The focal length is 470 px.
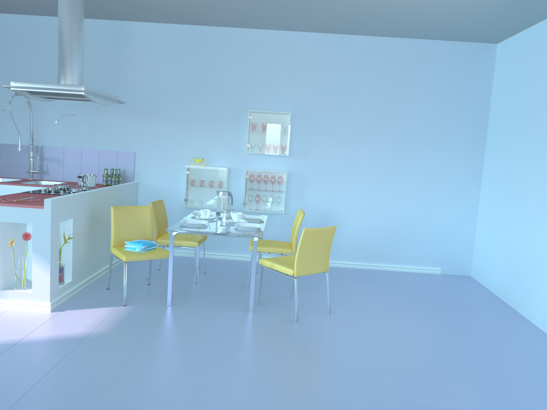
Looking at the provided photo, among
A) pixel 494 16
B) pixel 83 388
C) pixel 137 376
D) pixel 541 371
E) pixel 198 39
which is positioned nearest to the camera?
pixel 83 388

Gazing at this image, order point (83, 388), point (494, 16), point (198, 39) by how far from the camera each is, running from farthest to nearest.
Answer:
point (198, 39) → point (494, 16) → point (83, 388)

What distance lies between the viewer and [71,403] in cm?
221

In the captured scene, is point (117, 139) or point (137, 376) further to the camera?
point (117, 139)

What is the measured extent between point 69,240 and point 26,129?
2201 millimetres

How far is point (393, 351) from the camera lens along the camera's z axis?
306cm

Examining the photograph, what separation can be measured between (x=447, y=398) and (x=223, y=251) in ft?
10.5

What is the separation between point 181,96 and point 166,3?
3.42 ft

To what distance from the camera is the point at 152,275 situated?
4.43 meters

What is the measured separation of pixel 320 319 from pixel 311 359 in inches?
27.9

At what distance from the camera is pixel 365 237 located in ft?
17.2

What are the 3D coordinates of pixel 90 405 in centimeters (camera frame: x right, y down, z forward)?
(-85, 93, 221)

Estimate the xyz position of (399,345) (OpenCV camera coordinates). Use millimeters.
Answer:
(841, 937, 3153)

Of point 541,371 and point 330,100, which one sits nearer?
point 541,371

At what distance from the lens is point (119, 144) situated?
518 cm

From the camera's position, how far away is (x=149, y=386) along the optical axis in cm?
241

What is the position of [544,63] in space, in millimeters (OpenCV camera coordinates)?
(2244, -1174, 3921)

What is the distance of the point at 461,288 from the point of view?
185 inches

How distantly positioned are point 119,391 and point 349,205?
3.39 meters

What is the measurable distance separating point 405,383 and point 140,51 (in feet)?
13.7

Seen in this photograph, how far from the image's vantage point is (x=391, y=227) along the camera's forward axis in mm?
5209

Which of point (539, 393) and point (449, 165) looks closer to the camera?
point (539, 393)

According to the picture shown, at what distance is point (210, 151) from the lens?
5.16m
